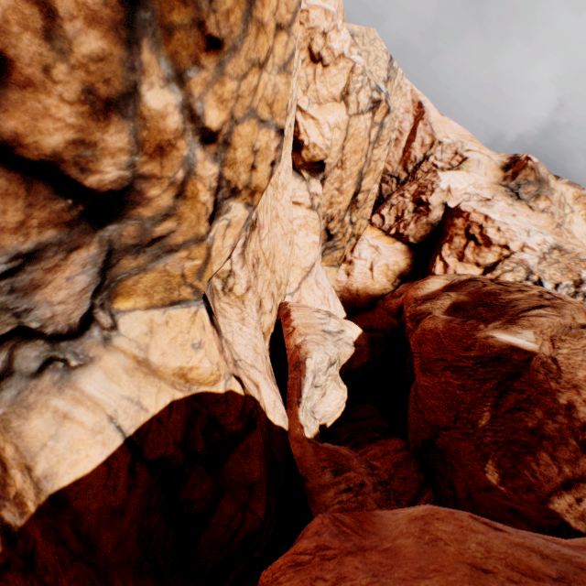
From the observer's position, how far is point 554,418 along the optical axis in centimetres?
1112

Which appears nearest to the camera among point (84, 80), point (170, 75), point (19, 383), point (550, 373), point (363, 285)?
point (84, 80)

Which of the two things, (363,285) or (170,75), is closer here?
(170,75)

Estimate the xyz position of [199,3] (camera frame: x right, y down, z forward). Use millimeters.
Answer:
(-1449, -4474, 4523)

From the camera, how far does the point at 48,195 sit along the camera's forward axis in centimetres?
468

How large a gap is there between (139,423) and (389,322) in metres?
30.2

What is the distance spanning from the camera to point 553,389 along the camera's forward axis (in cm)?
1129

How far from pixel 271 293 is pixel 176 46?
13.3m

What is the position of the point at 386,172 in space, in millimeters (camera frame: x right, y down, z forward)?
(14154, -18158, 44188)

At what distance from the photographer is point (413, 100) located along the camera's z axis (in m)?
42.8

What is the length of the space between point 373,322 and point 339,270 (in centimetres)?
742

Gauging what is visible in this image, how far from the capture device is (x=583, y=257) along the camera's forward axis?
2753cm

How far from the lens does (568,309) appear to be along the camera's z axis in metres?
14.2

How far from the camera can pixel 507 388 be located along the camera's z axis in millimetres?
12422

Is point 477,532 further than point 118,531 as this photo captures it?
No

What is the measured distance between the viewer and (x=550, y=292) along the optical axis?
56.8ft

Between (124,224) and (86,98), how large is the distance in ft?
8.58

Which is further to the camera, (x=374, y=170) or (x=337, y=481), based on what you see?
(x=374, y=170)

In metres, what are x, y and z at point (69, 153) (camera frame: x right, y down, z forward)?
(-3.41, -2.13, 4.46)

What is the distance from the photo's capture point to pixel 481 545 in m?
5.09

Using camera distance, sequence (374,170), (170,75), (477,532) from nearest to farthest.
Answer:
1. (170,75)
2. (477,532)
3. (374,170)

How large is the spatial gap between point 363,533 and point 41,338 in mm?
8038

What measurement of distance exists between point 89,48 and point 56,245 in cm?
325
